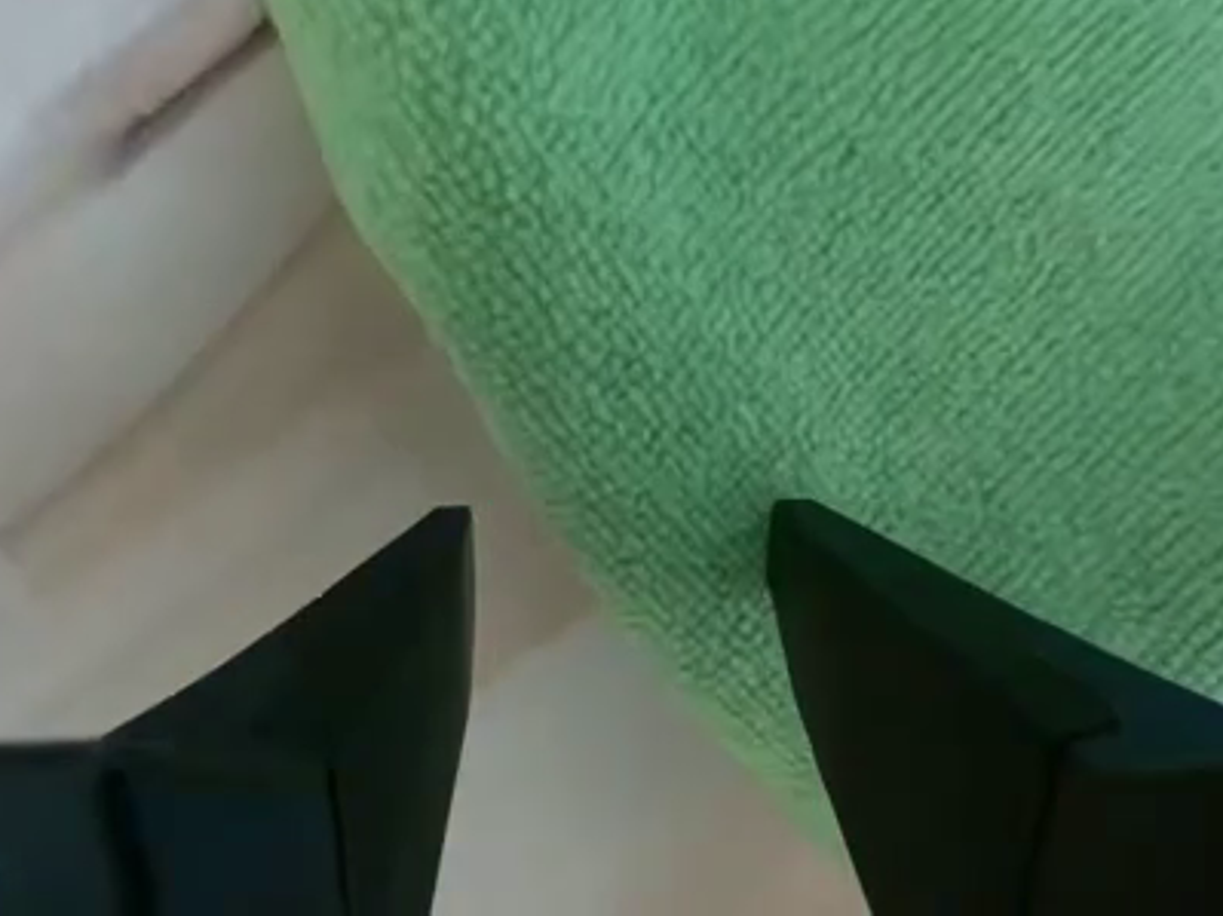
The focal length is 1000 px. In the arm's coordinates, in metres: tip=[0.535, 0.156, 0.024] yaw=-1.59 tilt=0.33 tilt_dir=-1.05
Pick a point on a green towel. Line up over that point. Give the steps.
Green towel: pixel (908, 145)
Going straight down, the gripper lands at: (606, 535)
Error right in the picture ≈ 0.040 m
Error up in the picture ≈ 0.044 m
Picture right, in the arm's axes = (cos(yaw), sin(yaw)) = (cos(-1.59), sin(-1.59)) = (-0.019, -1.000)
Picture up, in the arm's axes = (-sin(yaw), cos(yaw)) = (1.000, -0.019)
Move = error right × picture right + error up × picture up = 0.040 × (-0.019, -1.000) + 0.044 × (1.000, -0.019) = (0.043, -0.041) m
New position = tip + move = (0.535, 0.156) + (0.043, -0.041) = (0.578, 0.115) m
Distance to move = √(0.043² + (-0.041)²) = 0.059 m
Lined up before the move (within 0.02 m)? 0.059 ≥ 0.02, so no
